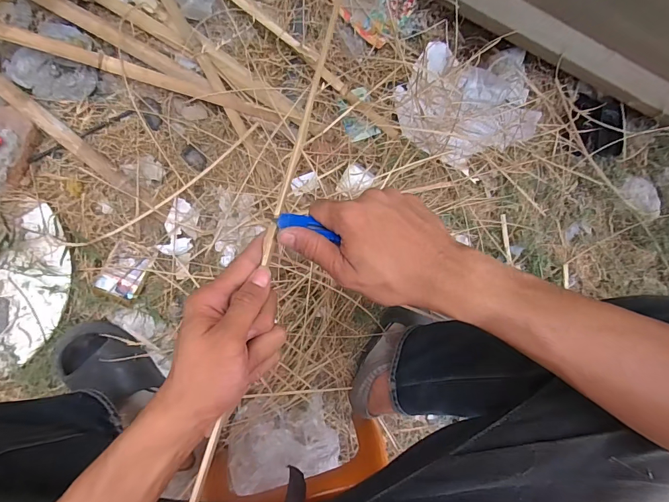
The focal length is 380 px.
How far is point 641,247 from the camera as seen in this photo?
0.775m

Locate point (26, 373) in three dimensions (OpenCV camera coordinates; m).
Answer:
(-0.508, 0.202, 0.623)

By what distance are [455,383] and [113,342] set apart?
0.528m

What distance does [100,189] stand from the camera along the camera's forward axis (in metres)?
0.649

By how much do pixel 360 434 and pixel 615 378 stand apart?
0.496 m

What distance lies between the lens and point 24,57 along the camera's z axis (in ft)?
2.012

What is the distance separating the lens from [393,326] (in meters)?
0.678

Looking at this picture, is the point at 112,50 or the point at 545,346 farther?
the point at 112,50

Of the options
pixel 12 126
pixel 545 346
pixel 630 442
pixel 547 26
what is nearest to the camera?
pixel 545 346

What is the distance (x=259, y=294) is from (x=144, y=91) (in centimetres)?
55.8

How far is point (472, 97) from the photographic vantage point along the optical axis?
0.701 metres

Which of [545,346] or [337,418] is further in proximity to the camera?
[337,418]

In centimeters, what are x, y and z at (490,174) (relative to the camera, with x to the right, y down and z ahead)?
(31.2, -15.3, 75.4)

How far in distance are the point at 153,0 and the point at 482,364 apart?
0.774 m

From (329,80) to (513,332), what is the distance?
577 millimetres

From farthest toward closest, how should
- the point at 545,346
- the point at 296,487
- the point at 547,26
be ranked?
the point at 547,26
the point at 296,487
the point at 545,346

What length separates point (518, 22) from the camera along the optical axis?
70.2 cm

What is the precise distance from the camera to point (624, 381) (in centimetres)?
24.5

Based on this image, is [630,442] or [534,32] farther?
[534,32]

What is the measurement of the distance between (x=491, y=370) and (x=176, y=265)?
0.535 m

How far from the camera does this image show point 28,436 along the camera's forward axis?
1.226 feet

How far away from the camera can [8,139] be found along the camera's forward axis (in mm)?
586

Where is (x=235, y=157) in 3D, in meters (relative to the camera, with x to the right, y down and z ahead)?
(-0.181, -0.172, 0.693)
